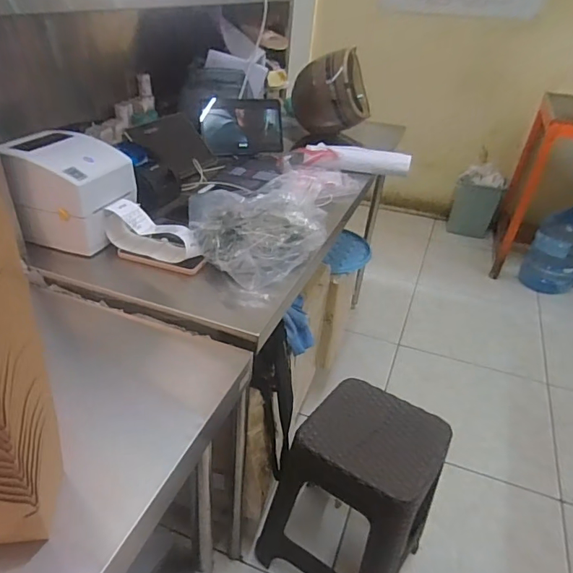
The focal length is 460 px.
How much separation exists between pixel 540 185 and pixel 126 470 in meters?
2.53

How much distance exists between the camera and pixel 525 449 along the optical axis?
1670mm

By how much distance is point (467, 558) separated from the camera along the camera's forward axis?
1238mm

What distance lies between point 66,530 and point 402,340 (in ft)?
6.35

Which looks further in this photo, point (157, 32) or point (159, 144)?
point (157, 32)

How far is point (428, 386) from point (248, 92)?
1.29m

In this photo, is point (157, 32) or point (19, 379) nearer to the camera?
point (19, 379)

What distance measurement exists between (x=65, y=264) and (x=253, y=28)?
46.37 inches

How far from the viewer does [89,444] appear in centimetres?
54.2

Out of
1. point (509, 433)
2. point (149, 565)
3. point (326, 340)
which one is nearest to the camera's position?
point (149, 565)

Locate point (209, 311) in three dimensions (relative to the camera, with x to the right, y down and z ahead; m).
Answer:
(-0.151, 0.052, 0.876)

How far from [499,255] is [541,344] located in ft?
2.08

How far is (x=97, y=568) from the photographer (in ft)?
1.30

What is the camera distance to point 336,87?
5.217 feet

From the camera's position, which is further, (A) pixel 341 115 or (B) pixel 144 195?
(A) pixel 341 115

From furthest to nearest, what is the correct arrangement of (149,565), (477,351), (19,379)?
(477,351)
(149,565)
(19,379)

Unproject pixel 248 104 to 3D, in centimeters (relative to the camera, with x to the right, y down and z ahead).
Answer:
(-12.8, -55.4, 152.9)

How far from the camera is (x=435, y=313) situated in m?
2.39

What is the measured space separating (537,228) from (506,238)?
5.56 inches

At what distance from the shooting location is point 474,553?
49.42 inches

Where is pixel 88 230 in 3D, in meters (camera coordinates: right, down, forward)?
(-0.363, -0.097, 0.824)

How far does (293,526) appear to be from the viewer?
127.3 cm

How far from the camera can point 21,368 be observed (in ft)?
1.12
